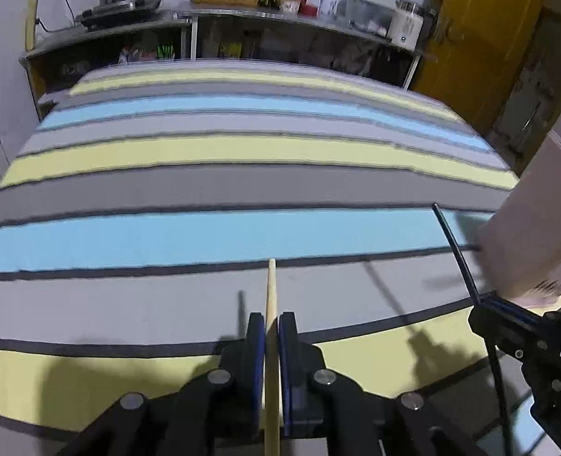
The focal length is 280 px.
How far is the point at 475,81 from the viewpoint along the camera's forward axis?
4.090 feet

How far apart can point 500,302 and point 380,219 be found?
0.12 m

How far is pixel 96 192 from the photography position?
0.629ft

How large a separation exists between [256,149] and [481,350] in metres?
0.26

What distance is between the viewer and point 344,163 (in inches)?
10.55

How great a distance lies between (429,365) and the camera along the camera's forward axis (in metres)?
0.15

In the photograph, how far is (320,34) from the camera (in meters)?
1.21

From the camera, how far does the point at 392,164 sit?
0.29m

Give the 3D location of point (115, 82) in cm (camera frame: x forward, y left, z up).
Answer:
(33.1, 24.2, 22.3)

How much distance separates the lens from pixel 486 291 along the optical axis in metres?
0.20

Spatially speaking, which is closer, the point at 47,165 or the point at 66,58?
the point at 47,165

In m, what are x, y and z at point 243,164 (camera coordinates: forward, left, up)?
(0.240, 0.031, 0.055)

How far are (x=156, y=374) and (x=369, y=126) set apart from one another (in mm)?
348

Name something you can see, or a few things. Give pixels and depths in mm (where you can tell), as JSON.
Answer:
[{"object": "striped cloth", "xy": [200, 236], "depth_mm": 184}, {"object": "pale wooden chopstick", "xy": [272, 295]}]

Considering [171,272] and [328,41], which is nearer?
[171,272]

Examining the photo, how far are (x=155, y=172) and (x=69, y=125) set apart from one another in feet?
0.53

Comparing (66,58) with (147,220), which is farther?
(66,58)

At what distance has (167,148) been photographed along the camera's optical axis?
239 mm
